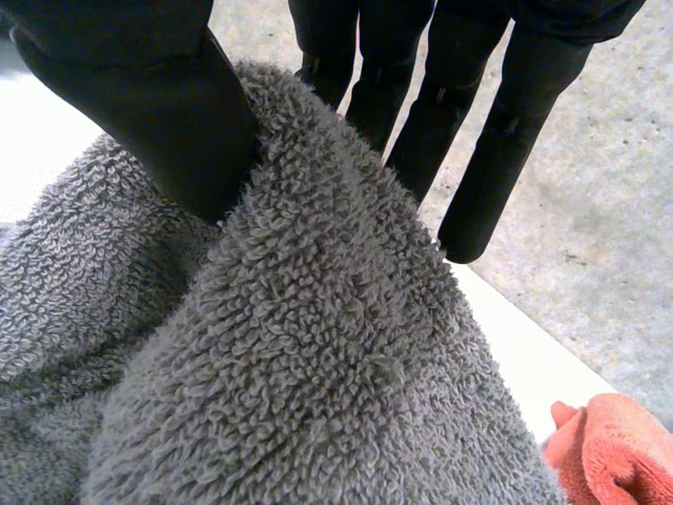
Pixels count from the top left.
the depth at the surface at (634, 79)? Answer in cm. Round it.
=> 52 centimeters
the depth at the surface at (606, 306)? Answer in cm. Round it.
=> 57 centimeters
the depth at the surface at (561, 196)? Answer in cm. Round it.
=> 58 centimeters
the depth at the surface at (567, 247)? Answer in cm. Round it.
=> 58 centimeters
